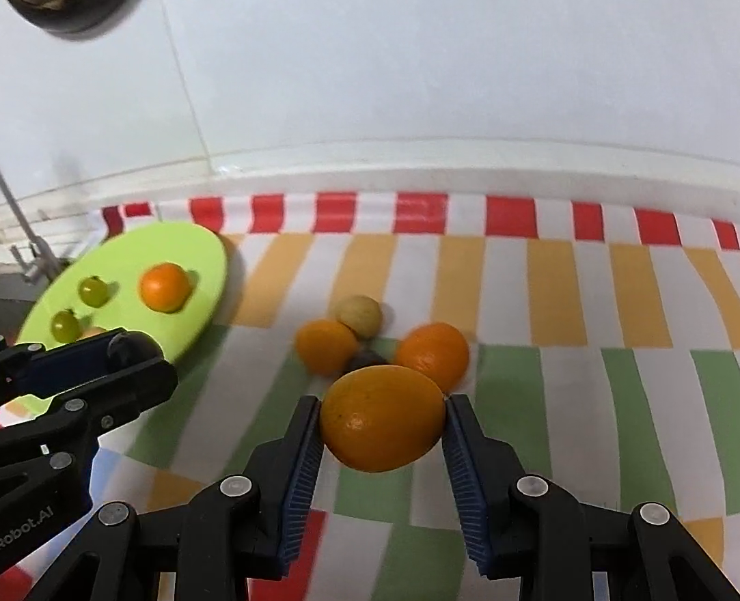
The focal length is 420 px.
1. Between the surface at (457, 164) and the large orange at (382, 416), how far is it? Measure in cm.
26.9
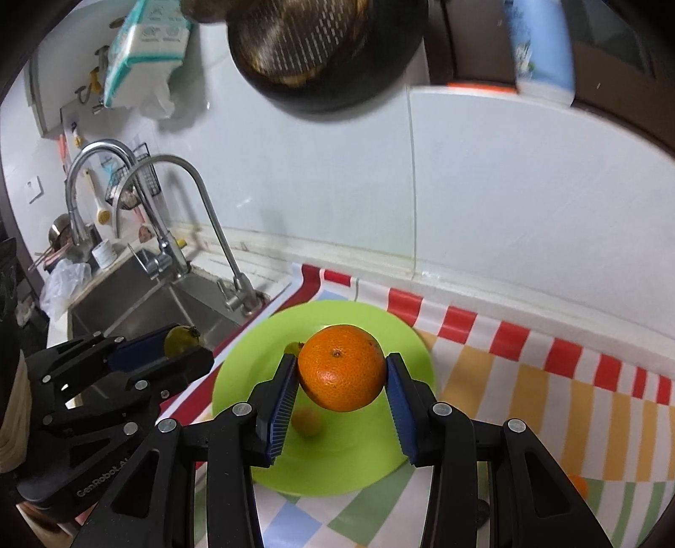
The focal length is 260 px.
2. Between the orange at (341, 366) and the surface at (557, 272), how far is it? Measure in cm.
23.6
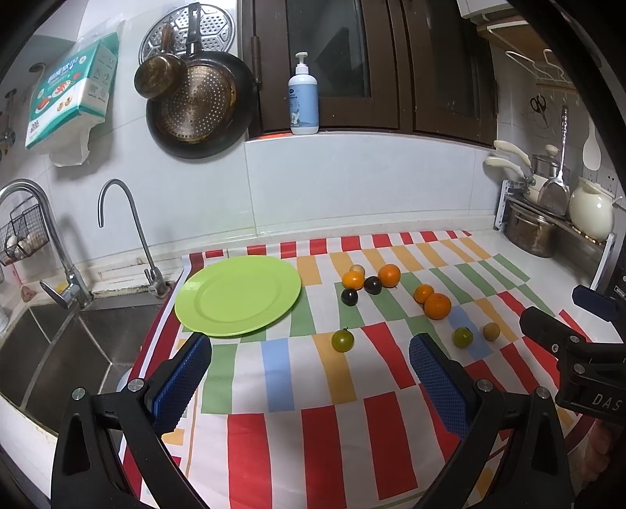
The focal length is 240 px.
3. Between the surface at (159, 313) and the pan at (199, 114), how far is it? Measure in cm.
36.1
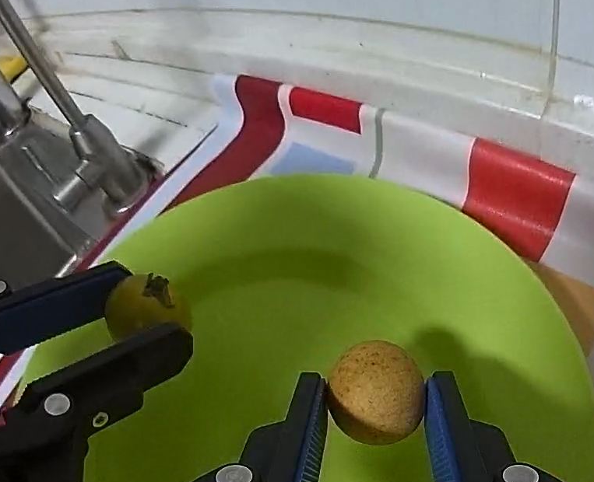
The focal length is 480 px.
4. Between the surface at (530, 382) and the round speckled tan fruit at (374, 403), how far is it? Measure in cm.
5.2
